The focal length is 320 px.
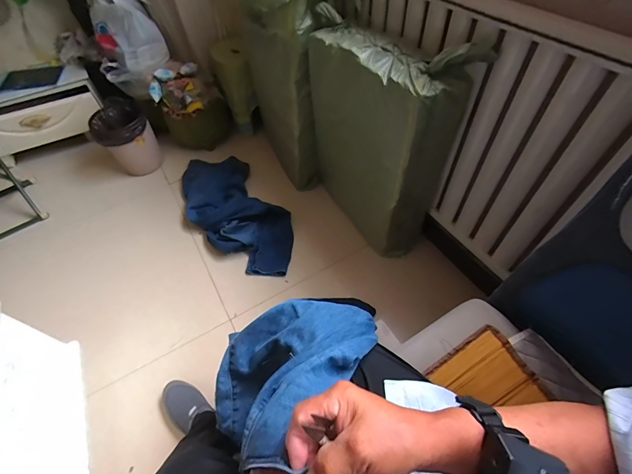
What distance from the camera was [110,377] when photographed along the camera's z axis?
0.997 m

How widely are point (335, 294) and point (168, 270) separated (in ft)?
2.245

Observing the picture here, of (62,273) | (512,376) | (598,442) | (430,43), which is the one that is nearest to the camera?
(598,442)

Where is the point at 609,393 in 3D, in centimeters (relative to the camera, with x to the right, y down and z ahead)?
(29.9, 15.9, 32.5)

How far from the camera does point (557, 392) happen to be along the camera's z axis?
0.536 meters

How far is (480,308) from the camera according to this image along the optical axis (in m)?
0.639

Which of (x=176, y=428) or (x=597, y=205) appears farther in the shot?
(x=176, y=428)

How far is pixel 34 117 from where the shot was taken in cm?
155.6

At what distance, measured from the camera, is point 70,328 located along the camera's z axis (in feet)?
3.782

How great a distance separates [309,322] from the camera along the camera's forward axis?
0.515 metres

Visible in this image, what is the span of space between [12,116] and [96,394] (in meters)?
1.418

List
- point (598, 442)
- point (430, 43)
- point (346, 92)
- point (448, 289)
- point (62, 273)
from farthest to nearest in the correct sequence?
1. point (62, 273)
2. point (448, 289)
3. point (346, 92)
4. point (430, 43)
5. point (598, 442)

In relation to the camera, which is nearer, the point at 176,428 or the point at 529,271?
the point at 529,271

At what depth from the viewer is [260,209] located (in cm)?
130.8

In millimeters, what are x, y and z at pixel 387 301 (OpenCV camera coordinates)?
(292, 263, 1303)

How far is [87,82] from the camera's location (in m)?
1.728

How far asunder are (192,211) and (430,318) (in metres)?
1.079

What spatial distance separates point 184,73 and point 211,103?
19.6 cm

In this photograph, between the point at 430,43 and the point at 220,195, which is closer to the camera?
the point at 430,43

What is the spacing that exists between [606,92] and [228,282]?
1161mm

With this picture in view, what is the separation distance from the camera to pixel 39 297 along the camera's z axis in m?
1.265

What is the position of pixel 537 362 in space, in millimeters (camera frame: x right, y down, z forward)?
(387, 220, 559)

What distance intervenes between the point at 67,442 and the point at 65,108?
1.546m
